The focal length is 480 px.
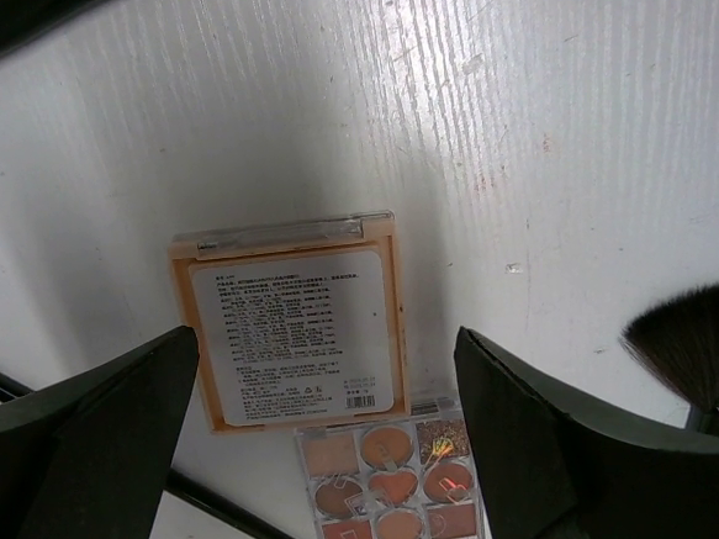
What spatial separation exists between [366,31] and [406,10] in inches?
0.47

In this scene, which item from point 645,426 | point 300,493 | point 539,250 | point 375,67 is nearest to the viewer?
point 645,426

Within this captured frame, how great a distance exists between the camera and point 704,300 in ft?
0.545

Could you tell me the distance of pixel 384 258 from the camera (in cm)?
14.9

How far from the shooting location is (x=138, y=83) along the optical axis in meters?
0.138

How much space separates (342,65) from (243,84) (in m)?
0.029

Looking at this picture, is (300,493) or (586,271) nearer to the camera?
(586,271)

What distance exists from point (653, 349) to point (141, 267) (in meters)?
0.176

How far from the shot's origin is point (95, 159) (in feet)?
0.473

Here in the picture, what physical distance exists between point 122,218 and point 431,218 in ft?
0.320

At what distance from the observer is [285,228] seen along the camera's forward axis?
15.4 centimetres

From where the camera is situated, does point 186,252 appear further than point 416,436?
No

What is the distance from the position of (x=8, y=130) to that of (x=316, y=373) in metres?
0.120

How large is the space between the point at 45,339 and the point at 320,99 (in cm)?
12.5

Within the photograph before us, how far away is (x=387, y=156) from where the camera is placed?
0.485ft

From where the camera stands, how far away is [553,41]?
0.139 meters

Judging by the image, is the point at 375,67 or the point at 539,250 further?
the point at 539,250

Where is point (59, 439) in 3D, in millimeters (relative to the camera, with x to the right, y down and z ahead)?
(-49, 28, 76)

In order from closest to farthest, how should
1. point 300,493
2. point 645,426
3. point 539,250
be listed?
point 645,426, point 539,250, point 300,493

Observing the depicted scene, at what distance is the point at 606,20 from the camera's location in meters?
0.138

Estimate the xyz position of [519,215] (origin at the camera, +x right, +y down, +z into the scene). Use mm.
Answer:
(51, -17, 156)

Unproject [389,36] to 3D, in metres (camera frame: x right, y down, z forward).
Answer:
(0.008, -0.065, 0.137)

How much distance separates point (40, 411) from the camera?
8.0 centimetres
